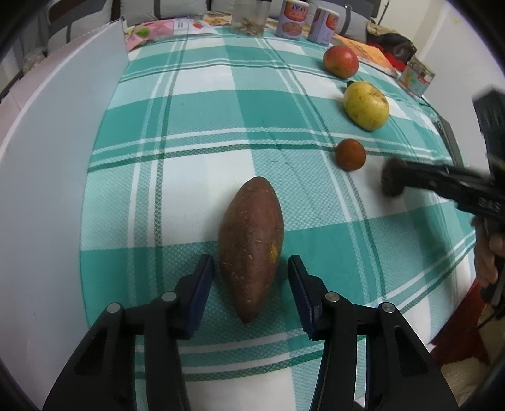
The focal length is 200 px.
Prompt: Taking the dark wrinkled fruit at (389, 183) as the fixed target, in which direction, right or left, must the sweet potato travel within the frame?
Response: right

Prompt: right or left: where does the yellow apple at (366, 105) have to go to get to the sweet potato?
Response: left

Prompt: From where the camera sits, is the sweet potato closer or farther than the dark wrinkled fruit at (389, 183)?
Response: closer

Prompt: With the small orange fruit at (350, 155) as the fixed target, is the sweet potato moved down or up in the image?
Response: up

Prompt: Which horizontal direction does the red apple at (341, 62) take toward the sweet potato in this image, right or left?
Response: left

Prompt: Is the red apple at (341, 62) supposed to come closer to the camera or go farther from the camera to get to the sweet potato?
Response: closer

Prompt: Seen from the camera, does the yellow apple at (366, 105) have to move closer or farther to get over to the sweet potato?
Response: closer

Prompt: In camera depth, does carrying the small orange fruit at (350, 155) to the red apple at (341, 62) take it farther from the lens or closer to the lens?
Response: farther

